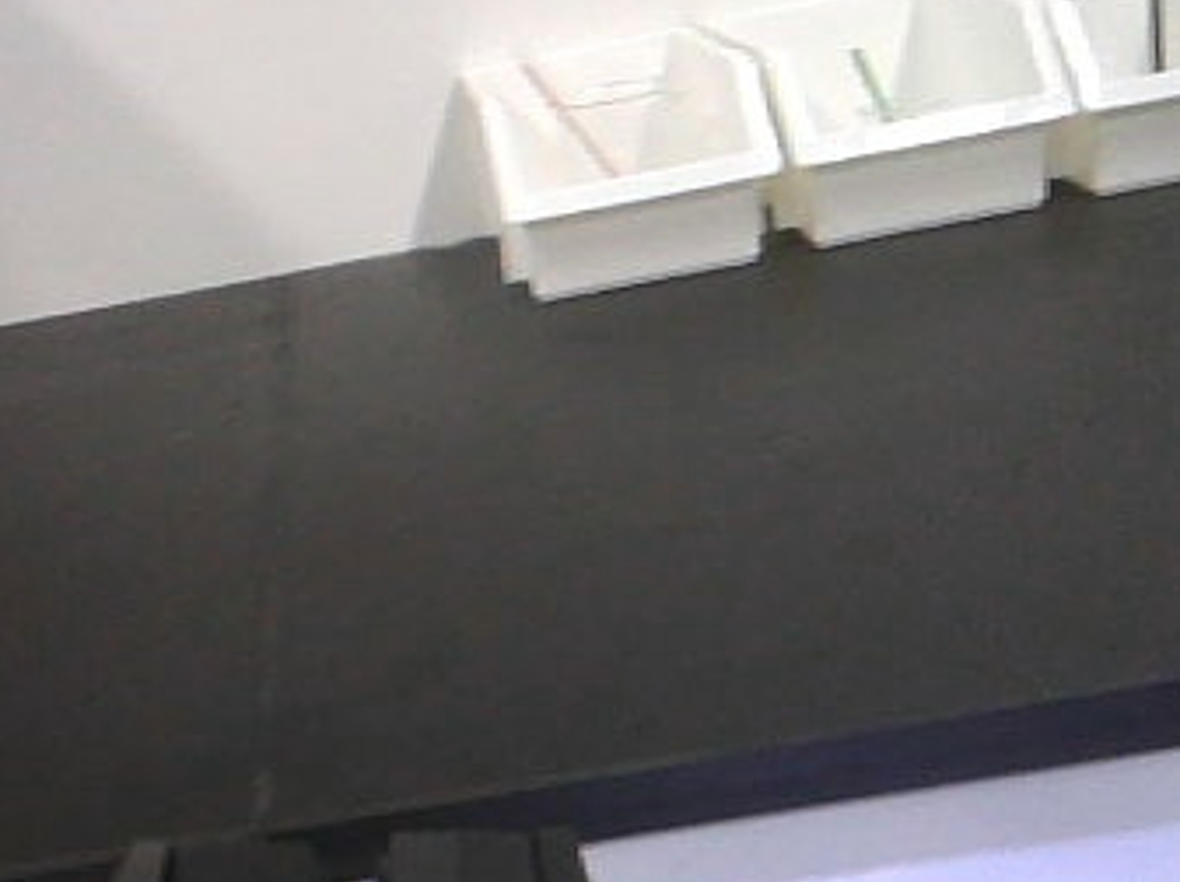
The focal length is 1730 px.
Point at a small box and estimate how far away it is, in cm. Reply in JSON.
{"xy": [681, 138], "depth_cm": 107.3}
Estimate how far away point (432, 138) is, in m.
1.162
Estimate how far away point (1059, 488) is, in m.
0.623
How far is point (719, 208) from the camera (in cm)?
96.5
